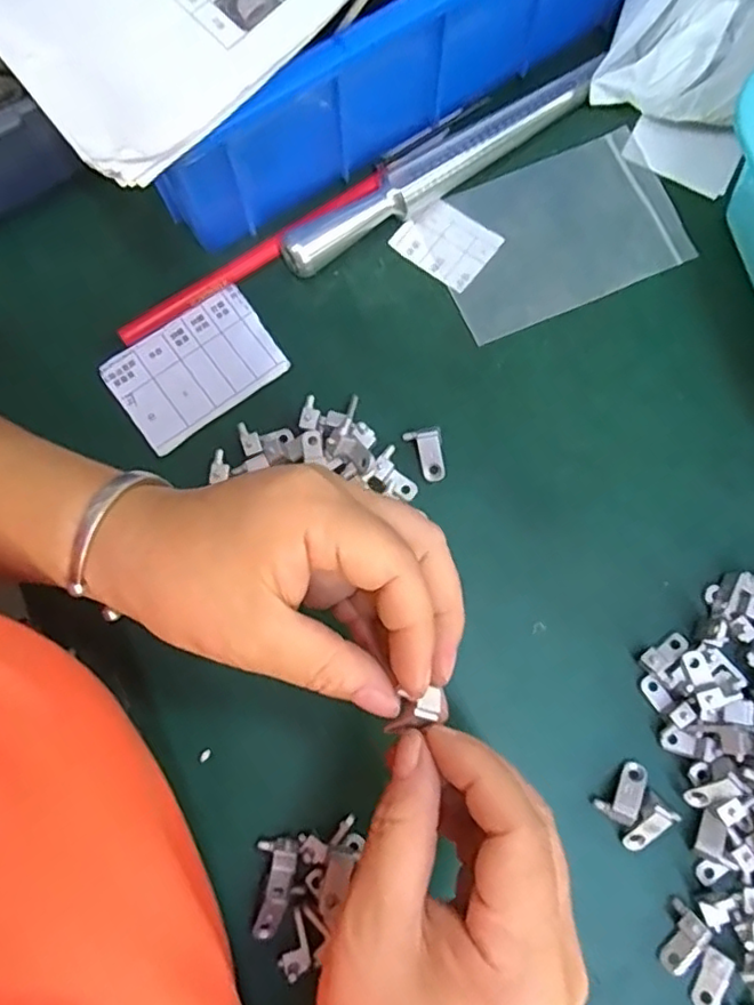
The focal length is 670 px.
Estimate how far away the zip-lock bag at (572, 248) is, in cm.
34.1
